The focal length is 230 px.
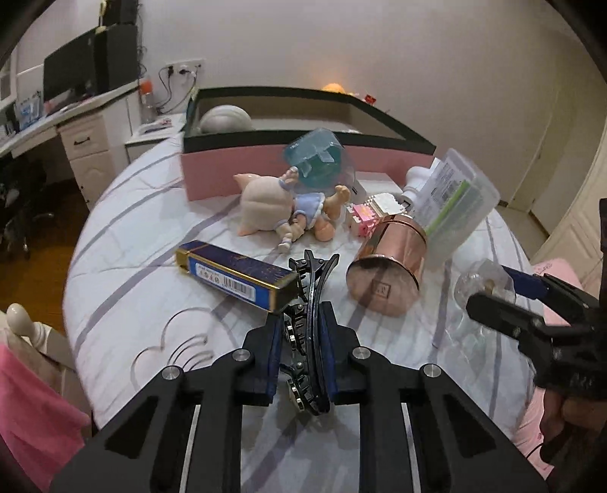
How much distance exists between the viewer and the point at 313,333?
0.10 meters

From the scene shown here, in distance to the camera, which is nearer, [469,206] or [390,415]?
[390,415]

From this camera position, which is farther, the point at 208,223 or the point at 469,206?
the point at 208,223

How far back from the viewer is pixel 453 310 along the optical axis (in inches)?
5.68

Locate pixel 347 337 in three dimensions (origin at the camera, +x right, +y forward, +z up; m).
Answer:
(0.020, 0.089, -0.036)

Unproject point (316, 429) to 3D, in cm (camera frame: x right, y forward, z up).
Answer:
(0.9, 8.7, -8.6)

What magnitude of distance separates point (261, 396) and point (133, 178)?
245 millimetres

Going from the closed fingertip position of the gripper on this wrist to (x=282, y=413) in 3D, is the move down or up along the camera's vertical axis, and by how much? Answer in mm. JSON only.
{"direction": "down", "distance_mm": 43}

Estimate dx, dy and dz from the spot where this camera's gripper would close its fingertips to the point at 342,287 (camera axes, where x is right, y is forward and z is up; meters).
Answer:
(0.029, 0.017, 0.010)

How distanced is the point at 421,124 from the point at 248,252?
70.97 inches

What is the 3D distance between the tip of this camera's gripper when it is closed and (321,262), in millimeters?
31

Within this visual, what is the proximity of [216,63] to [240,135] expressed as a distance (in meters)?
1.31

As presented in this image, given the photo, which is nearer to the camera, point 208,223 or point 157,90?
point 208,223

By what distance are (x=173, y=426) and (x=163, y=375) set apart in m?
0.02

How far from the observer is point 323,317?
0.10m

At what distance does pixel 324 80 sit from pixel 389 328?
1455 mm

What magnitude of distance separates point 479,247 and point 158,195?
1.100ft

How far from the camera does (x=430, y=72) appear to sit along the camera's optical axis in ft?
3.46

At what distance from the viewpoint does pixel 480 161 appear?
163.2 centimetres

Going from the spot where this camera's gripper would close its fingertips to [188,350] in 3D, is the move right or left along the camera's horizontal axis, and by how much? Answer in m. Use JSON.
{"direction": "left", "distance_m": 0.057}

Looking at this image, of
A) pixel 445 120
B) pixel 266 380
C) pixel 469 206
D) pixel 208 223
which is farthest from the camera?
pixel 445 120

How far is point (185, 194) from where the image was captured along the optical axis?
0.19 m

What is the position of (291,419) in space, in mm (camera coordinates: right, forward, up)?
(-3, 90, -81)

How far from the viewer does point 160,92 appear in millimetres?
977

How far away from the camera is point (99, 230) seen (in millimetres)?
145

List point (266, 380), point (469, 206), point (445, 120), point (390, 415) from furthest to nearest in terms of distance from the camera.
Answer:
point (445, 120)
point (469, 206)
point (266, 380)
point (390, 415)

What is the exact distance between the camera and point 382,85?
1157mm
